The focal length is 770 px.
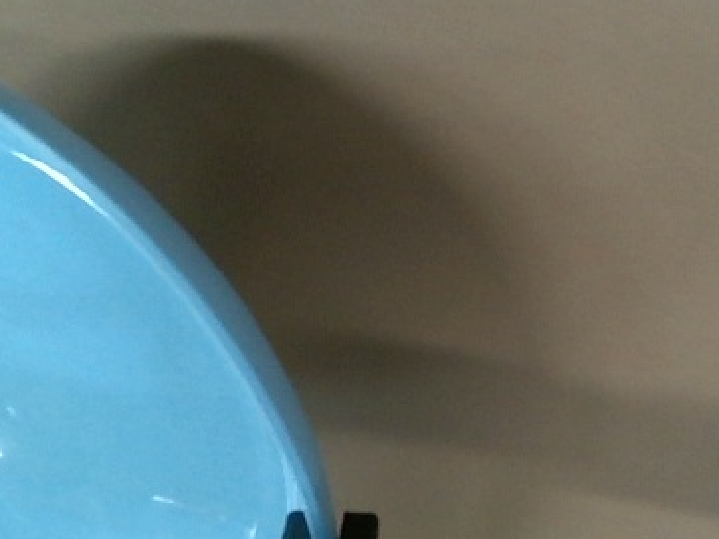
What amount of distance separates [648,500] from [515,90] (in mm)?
111

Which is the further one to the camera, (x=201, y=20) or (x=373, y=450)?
(x=373, y=450)

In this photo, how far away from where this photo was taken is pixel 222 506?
18.4cm

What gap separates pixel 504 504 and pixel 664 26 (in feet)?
0.433

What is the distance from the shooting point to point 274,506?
174mm

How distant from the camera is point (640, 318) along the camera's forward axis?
0.568 ft

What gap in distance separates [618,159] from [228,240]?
0.103 m

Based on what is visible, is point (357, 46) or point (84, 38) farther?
point (84, 38)

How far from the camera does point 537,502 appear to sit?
20.7 cm

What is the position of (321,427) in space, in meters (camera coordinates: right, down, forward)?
(-0.011, 0.046, 0.225)

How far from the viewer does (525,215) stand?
0.173 meters

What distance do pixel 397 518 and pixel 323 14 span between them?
0.477 feet

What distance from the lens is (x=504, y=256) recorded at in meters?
0.179

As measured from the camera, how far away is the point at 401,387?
0.208m

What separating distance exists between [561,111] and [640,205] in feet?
0.086

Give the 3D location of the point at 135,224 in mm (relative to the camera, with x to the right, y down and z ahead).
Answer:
(-41, -8, 141)

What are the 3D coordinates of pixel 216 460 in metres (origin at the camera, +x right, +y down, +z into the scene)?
(-0.033, 0.045, 0.179)

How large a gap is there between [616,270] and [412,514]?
0.101 m

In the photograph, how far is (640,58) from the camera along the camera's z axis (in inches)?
5.87

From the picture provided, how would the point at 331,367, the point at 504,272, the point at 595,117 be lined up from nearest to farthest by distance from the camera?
1. the point at 595,117
2. the point at 504,272
3. the point at 331,367

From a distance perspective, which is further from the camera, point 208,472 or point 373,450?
point 373,450

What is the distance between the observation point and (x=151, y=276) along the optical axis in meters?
0.164

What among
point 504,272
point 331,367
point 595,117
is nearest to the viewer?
point 595,117
